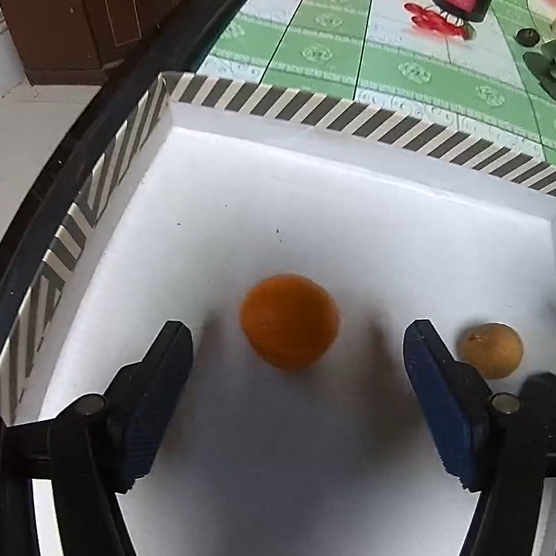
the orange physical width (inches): 1.3
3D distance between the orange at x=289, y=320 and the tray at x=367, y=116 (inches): 4.0
